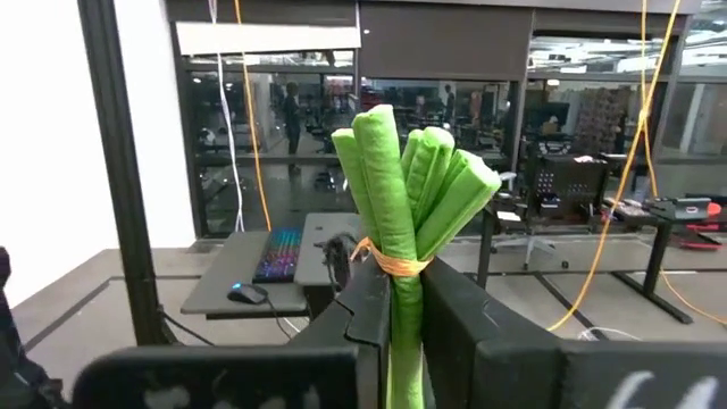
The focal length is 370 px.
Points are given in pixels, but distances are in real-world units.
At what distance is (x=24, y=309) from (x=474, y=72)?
4176mm

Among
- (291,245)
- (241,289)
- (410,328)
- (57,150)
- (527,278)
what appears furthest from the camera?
(527,278)

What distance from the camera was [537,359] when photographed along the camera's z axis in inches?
1.62

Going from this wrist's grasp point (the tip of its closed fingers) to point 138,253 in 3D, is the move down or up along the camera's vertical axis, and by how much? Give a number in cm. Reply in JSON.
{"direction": "down", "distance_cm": 6.2}

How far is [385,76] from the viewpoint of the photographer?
3.527m

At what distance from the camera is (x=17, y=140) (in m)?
2.358

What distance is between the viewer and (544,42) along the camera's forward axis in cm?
357.1

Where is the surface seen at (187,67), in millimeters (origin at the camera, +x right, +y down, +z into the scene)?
(-1714, -1288, 3426)

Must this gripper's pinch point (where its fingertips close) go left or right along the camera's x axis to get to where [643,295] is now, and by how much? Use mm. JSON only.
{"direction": "right", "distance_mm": 2212}

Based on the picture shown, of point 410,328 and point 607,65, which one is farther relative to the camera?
point 607,65

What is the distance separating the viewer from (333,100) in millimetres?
3646

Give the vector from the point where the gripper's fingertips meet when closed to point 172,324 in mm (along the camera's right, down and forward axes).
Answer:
(-390, 210, 589)

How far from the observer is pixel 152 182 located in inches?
129.72

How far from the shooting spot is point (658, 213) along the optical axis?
95.93 inches

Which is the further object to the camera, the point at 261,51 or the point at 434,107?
the point at 434,107

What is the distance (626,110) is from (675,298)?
76.34 inches

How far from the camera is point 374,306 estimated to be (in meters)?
0.071

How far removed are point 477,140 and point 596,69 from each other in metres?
1.351

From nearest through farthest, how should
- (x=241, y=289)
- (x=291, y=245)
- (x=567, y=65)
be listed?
(x=241, y=289) → (x=291, y=245) → (x=567, y=65)

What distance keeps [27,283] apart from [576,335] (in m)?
3.894

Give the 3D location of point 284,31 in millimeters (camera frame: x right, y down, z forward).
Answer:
(-795, -1603, 3381)

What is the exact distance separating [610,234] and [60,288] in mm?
5371

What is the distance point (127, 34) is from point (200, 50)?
2.046ft

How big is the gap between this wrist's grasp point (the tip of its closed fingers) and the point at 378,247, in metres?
0.018

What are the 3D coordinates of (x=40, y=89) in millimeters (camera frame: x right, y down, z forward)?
(-2221, -776, 2445)

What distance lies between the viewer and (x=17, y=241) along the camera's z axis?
249.8cm

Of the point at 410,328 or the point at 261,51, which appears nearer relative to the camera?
the point at 410,328
